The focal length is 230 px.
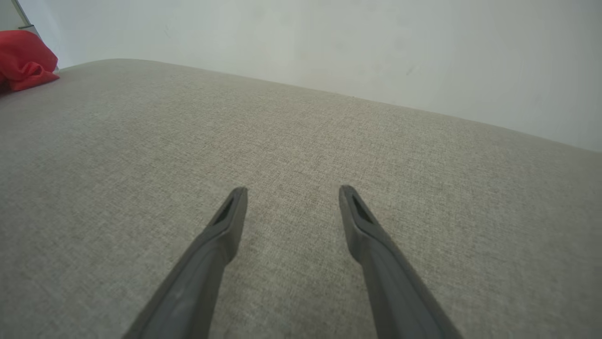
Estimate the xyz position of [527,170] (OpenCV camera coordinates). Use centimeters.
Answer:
(16.0, -1.3, 15.9)

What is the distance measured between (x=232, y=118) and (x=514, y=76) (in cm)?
38.1

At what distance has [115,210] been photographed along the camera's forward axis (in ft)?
0.427

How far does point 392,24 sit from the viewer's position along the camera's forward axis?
1.126 feet

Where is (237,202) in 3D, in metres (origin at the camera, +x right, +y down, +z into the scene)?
(-0.028, 0.006, 0.098)

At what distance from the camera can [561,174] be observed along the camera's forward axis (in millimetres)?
156

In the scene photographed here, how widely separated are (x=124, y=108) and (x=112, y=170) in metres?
0.116

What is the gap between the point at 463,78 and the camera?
0.337 meters

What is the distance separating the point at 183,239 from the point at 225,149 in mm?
81

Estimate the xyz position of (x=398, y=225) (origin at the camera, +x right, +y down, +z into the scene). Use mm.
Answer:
(51, 19, 122)

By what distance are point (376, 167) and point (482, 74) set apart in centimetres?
30.5

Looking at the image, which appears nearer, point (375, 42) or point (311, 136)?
point (311, 136)

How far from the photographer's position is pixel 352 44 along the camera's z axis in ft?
1.261

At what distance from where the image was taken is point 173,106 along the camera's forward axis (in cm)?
23.8

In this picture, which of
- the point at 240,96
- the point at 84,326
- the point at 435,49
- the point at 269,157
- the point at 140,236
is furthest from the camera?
the point at 435,49

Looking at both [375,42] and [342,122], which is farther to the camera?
[375,42]

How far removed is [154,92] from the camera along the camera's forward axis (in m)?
0.267

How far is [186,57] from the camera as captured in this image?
22.10 inches

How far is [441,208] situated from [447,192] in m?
0.017

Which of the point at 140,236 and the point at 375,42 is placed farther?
the point at 375,42

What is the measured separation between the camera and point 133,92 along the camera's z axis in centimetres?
26.9

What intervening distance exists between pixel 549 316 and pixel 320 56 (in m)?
0.445

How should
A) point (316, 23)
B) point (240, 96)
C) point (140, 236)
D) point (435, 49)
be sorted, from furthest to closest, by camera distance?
point (316, 23) > point (435, 49) > point (240, 96) > point (140, 236)
